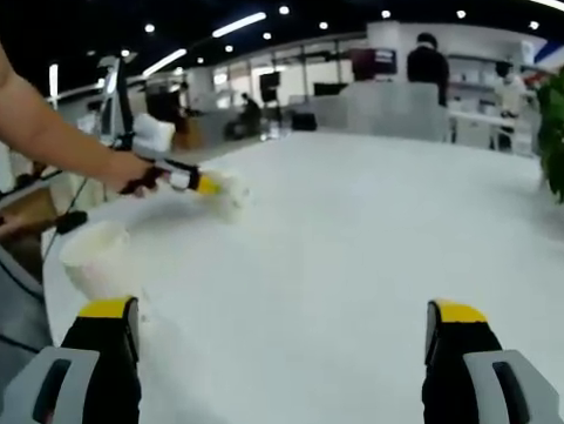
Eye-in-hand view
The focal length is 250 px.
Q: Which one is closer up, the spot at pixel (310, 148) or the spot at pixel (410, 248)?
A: I'd say the spot at pixel (410, 248).
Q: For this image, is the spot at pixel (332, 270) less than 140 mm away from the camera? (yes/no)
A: no
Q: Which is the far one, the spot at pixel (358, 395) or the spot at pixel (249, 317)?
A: The spot at pixel (249, 317) is more distant.
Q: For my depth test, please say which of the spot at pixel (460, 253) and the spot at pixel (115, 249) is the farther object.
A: The spot at pixel (460, 253) sits farther back.
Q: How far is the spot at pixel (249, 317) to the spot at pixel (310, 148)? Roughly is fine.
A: They're about 746 mm apart.
